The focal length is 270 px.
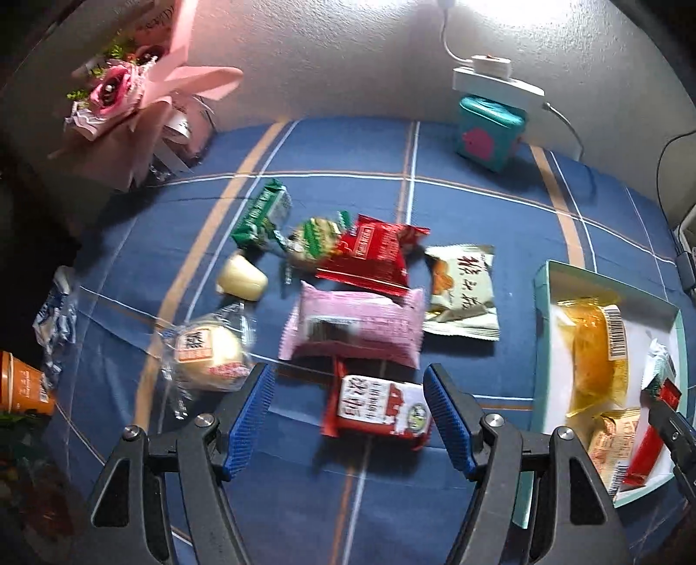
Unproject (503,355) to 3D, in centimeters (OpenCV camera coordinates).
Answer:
(13.2, 4.8, 19.5)

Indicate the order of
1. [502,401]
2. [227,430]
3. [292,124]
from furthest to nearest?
1. [292,124]
2. [502,401]
3. [227,430]

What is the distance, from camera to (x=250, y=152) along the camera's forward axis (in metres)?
0.357

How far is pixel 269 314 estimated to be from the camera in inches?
9.29

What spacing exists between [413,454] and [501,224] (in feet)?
0.795

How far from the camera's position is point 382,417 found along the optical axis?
16.7cm

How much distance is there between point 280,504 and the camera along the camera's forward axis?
0.537ft

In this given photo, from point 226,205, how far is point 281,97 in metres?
0.222

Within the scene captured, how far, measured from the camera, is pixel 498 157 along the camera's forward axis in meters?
0.261

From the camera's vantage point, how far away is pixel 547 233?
0.772 ft

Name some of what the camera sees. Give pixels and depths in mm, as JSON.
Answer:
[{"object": "green-striped sweet", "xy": [315, 239], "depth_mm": 240}, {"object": "red-and-white packet", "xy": [378, 406], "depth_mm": 170}, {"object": "blue cloth", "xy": [478, 208], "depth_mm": 258}, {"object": "red pouch", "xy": [373, 257], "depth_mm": 200}, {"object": "pink packet", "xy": [352, 330], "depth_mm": 187}, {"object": "cream packet", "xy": [463, 296], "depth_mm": 204}]

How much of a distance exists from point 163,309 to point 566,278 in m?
0.427

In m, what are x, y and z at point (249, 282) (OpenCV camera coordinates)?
(-0.087, -0.014, 0.227)

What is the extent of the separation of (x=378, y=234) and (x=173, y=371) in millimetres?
200

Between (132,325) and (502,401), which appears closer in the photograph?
(502,401)

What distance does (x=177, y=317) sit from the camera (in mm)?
246

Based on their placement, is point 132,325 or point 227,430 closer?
point 227,430

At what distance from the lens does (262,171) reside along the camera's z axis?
32.8 cm
